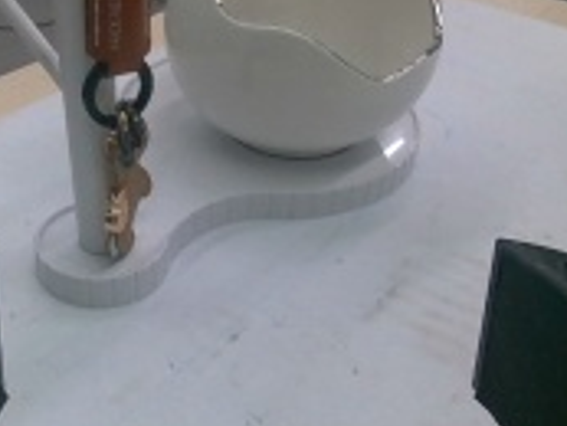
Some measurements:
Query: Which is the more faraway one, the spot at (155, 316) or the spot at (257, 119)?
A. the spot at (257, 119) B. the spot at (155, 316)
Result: A.
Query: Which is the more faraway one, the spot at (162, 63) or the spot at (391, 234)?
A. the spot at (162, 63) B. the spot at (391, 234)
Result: A.
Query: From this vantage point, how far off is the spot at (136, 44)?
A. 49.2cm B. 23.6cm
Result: B.
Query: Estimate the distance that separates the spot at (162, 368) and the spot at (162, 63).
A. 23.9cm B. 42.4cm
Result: A.
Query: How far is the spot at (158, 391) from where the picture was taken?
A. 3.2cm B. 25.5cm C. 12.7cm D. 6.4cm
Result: B.
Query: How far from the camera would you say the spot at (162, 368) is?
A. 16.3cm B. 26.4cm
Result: B.
